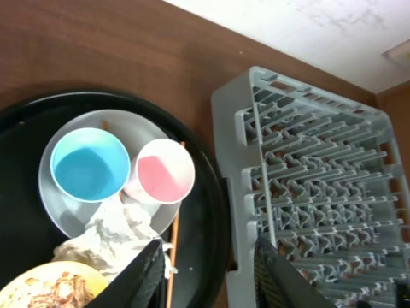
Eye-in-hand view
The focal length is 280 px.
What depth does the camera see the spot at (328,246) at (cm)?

Approximately 55.2 cm

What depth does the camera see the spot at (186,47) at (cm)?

Approximately 52.1 cm

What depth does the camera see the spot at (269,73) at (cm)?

Approximately 47.2 cm

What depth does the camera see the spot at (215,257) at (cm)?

Approximately 43.1 cm

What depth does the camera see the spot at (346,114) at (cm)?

Approximately 64.3 cm

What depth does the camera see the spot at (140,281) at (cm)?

Approximately 6.7 cm

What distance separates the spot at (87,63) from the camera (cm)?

Approximately 40.9 cm

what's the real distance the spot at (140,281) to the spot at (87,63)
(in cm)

Approximately 41.0 cm

